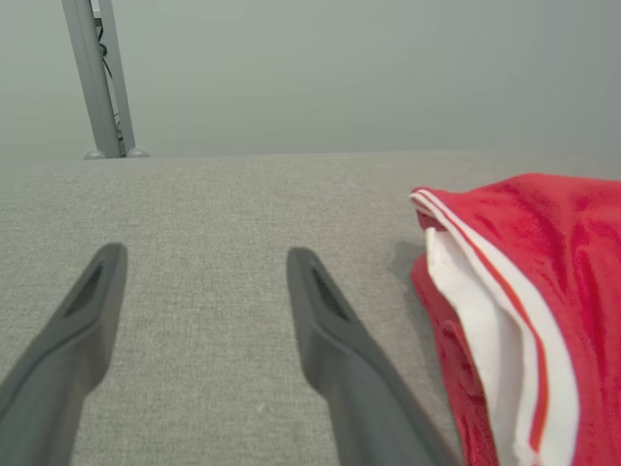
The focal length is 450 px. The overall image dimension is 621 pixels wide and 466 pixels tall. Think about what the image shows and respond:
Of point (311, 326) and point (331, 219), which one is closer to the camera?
point (311, 326)

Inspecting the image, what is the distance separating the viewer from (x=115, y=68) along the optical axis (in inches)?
23.23

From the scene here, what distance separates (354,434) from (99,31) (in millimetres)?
657

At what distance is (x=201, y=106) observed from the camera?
0.64 meters

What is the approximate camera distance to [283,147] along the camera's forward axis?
2.273 ft

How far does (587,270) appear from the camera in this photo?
19.4cm

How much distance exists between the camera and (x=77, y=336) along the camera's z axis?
72mm

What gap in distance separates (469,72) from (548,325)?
22.39 inches

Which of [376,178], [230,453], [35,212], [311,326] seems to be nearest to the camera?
[311,326]

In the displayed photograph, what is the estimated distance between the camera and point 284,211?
1.021ft

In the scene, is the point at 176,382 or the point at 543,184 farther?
the point at 543,184

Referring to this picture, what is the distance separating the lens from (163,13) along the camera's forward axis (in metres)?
0.56

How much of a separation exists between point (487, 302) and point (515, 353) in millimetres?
24

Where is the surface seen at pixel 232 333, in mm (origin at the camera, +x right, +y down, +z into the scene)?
(-37, 49, 213)

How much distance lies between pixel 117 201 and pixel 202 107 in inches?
14.50

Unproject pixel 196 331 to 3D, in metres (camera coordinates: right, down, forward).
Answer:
(-0.056, 0.049, 0.212)

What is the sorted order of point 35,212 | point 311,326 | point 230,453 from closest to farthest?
point 311,326 → point 230,453 → point 35,212

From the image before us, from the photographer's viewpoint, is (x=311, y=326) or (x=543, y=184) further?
(x=543, y=184)

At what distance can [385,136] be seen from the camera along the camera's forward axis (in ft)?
2.30

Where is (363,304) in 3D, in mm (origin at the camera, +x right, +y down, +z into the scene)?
(26, 37, 240)

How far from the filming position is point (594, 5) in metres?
0.64

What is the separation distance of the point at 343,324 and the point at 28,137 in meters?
0.71

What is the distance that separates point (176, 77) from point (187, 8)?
9.3 centimetres
